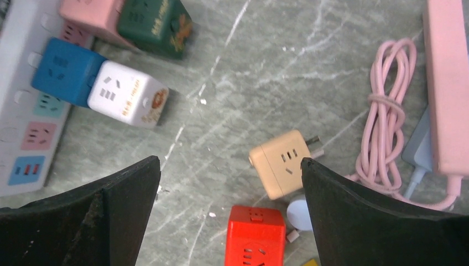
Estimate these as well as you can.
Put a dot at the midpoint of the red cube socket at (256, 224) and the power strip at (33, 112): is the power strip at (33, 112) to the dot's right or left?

Left

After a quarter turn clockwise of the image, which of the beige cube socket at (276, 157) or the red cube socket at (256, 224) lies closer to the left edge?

The red cube socket

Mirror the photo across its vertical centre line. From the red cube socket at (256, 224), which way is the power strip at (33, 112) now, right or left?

Right

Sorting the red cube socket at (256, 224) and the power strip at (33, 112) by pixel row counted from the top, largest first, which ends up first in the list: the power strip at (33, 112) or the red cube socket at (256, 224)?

The red cube socket

